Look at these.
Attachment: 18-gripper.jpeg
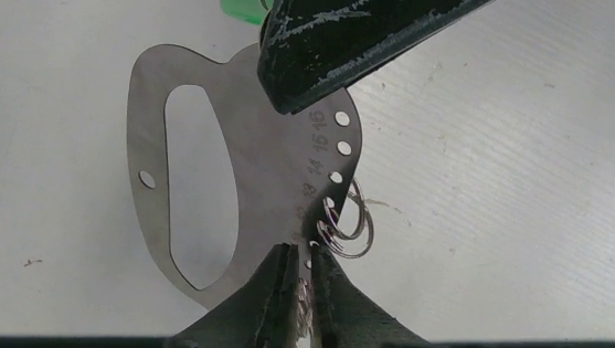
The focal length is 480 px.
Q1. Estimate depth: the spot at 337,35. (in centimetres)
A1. Looks like 10.3 centimeters.

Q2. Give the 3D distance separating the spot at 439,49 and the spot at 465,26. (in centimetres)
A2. I'd say 2.0 centimeters.

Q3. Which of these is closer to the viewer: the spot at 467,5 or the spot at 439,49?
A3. The spot at 467,5 is nearer.

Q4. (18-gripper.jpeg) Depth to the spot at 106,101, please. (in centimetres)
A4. I'd estimate 27.9 centimeters.

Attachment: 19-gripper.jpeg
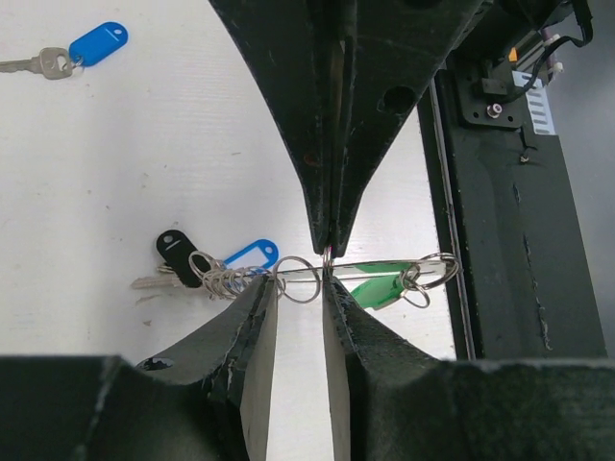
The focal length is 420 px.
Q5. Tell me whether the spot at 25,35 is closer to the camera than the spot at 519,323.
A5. yes

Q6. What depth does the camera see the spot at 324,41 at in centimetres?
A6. That's 9.1 centimeters.

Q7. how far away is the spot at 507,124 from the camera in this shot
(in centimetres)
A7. Its depth is about 40.7 centimeters.

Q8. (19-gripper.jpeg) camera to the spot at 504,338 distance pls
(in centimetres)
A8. 35.0 centimeters.

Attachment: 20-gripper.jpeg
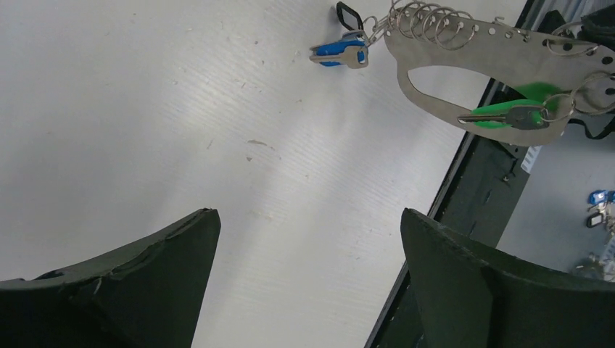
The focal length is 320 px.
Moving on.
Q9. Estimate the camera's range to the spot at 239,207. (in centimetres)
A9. Looks like 29.0 centimeters.

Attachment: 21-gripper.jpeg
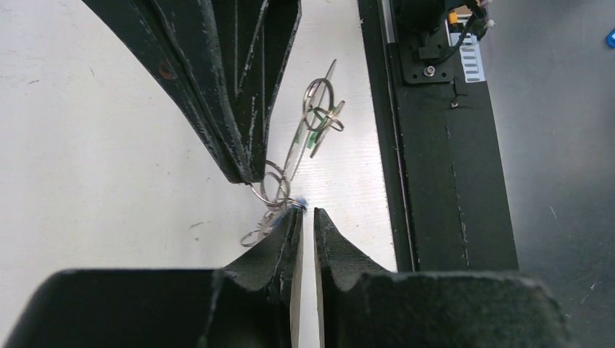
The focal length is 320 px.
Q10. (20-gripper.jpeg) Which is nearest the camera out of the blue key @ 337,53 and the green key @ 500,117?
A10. Looks like the green key.

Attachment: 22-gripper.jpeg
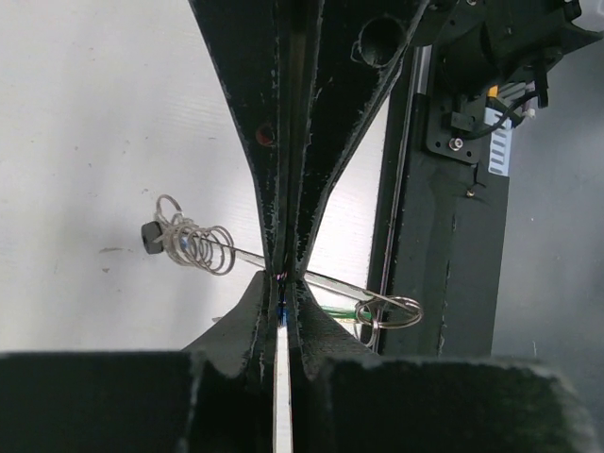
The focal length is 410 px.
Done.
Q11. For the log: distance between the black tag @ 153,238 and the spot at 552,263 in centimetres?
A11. Just about 43.9 centimeters.

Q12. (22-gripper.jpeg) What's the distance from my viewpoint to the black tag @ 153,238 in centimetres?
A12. 33.4 centimeters, roughly.

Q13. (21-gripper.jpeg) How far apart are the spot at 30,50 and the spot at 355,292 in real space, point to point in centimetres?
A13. Roughly 52.4 centimeters in a straight line.

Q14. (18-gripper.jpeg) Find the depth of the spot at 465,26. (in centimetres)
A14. Roughly 28.1 centimeters.

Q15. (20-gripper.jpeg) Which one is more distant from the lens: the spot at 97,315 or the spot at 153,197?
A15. The spot at 153,197 lies farther out.

